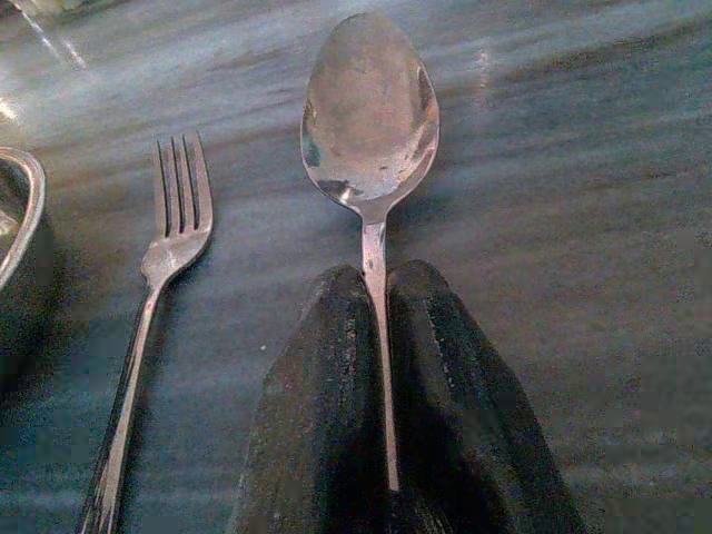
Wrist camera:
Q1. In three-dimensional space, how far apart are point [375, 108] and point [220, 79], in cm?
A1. 13.9 cm.

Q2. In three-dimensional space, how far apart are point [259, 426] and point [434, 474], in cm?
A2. 2.7 cm.

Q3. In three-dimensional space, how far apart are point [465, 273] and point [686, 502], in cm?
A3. 5.9 cm.

